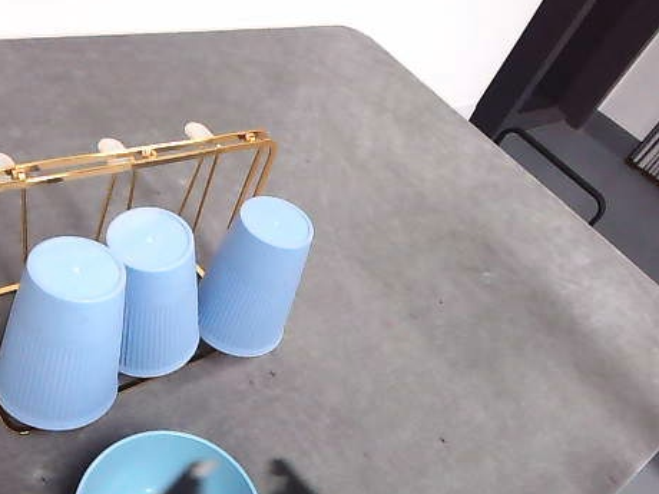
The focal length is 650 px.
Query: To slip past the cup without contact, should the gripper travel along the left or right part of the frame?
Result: right
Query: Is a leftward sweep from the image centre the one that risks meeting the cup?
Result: yes
